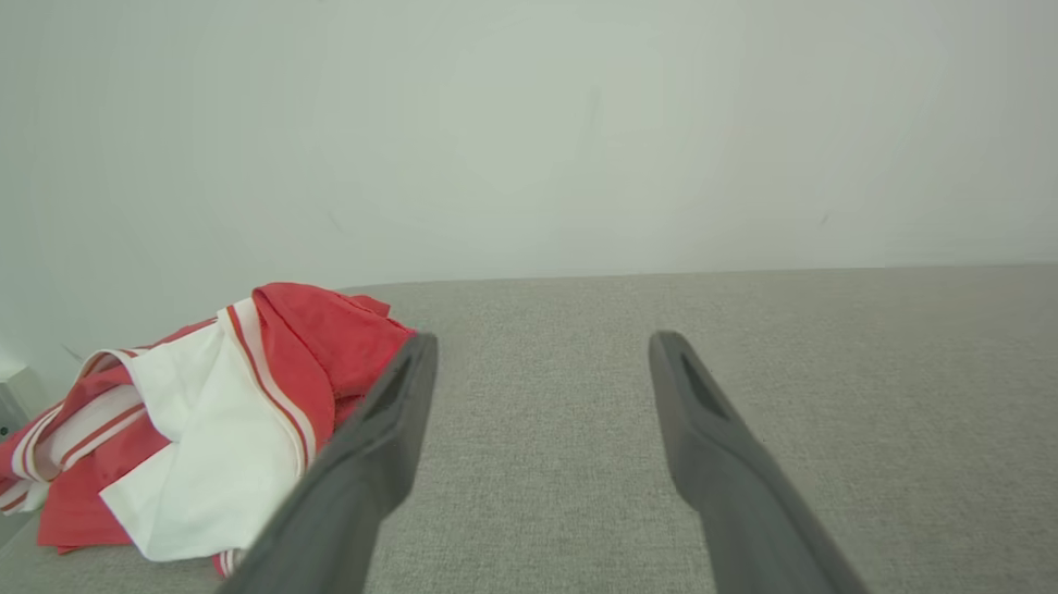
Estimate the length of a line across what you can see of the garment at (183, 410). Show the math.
Physical span ≈ 16.9 cm
Opposite edges: (80, 546), (280, 283)
Apparent span = sqrt((280 - 80)^2 + (546 - 283)^2) = 330 px
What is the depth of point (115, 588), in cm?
24.0
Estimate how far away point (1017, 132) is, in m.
0.558
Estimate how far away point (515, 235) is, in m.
0.649
